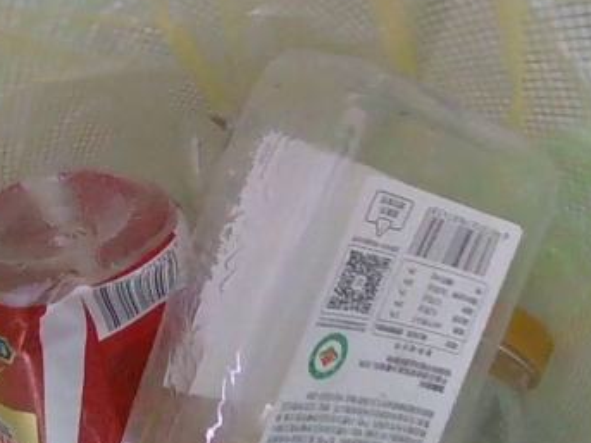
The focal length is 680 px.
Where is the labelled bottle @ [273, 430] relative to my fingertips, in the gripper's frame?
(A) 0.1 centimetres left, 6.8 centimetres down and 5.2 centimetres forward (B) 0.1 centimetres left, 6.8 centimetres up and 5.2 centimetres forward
A
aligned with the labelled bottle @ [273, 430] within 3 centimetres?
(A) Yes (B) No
B
